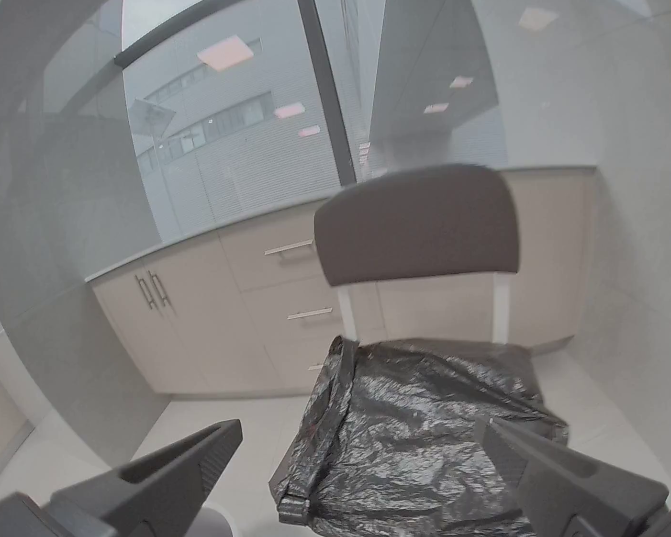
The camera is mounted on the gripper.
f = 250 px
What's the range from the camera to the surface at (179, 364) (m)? 0.96 metres
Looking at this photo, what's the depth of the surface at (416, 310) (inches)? 30 inches
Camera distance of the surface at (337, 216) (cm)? 47 centimetres
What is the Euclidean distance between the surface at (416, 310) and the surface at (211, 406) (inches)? 43 inches
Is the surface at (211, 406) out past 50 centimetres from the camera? yep
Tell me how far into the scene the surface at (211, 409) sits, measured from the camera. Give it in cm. 104 centimetres
